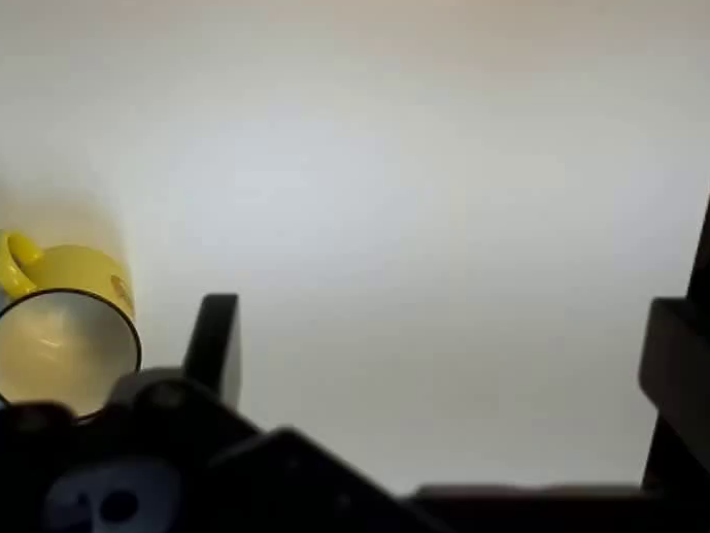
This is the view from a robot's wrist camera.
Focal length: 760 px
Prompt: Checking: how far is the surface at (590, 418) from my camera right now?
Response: 0.738 meters

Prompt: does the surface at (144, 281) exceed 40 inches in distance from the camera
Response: no

